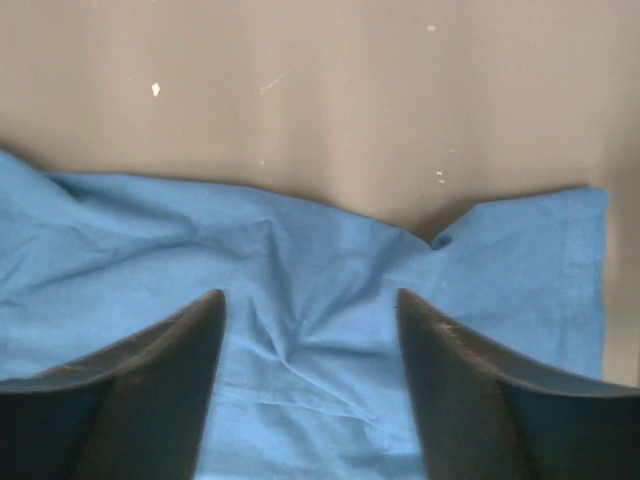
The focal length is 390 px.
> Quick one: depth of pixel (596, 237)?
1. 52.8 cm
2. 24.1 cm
2
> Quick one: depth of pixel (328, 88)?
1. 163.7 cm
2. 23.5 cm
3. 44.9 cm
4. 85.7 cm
2
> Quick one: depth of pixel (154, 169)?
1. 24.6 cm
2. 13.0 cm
1
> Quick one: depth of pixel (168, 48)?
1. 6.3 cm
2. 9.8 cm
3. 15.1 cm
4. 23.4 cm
4
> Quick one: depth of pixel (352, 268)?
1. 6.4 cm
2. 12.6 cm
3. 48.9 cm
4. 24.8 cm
4
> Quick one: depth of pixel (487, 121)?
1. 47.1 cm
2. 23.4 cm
2
